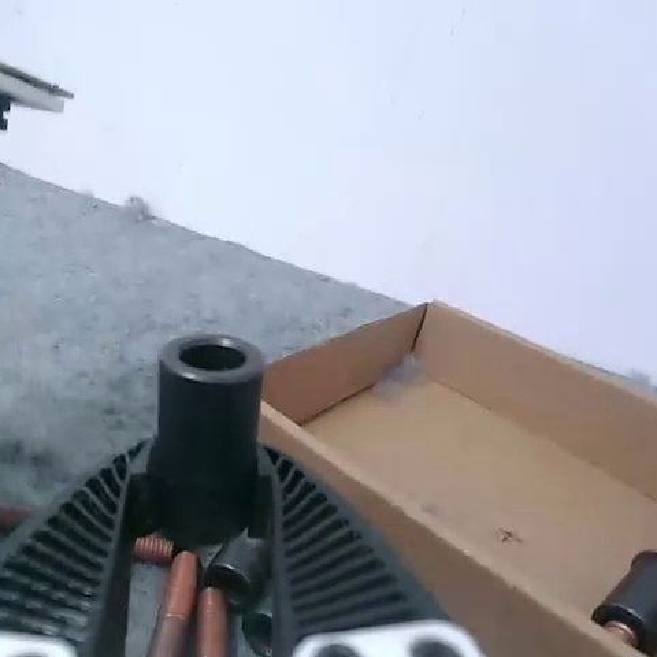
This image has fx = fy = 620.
1. the black sleeve how wide
It measures about 0.7 in.
